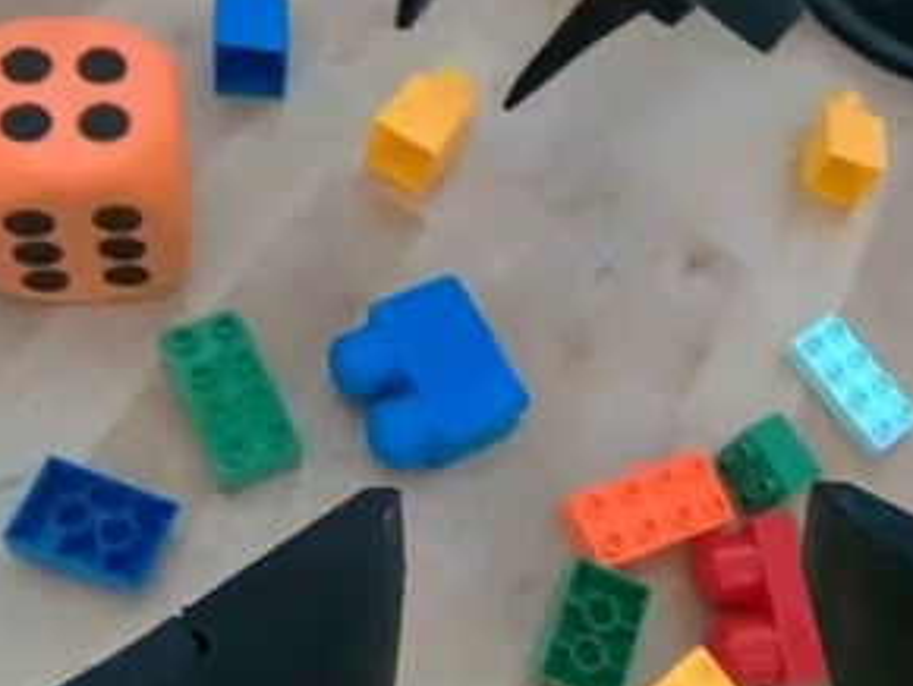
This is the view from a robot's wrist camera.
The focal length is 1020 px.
If a detector's box for the orange brick at <659, 505> landed squarely on the green brick at <212, 357>, is the box displaced to the right or left of where it belongs?

Left.

In the picture, is moving to the orange die at <70, 187> from the centre a move towards or away from the right edge?

Away from.

To tow the green brick at <212, 357> farther from the orange brick at <659, 505>, which way should the robot drag it, right or left?

Left.

Which image direction, left or right, takes a centred tool away from the orange die at <70, 187>?

Right.

From a fixed spot the same distance from both, which of the orange die at <70, 187> or the blue brick at <92, 523> would need less zoom to fill the frame?

The orange die.

Would shoving the blue brick at <92, 523> leftward bring it closer to the middle of the picture?

No.

